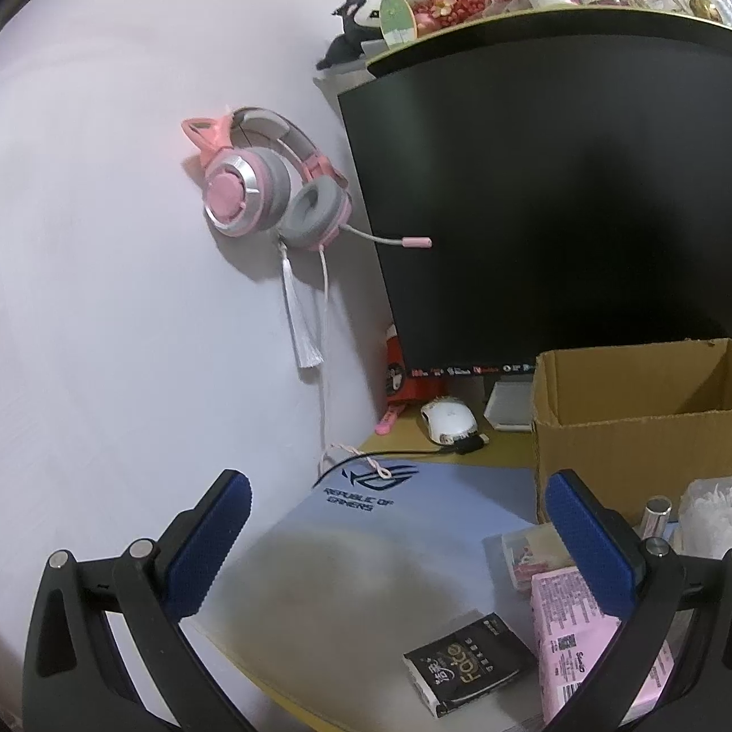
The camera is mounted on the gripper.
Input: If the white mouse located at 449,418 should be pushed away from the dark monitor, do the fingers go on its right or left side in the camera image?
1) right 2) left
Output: 1
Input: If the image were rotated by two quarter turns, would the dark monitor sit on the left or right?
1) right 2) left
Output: 2
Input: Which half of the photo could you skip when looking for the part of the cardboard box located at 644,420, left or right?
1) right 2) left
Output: 2
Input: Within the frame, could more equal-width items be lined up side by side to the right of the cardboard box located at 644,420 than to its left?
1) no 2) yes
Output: 1
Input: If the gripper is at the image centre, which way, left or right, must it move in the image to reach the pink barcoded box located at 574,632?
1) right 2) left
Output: 1
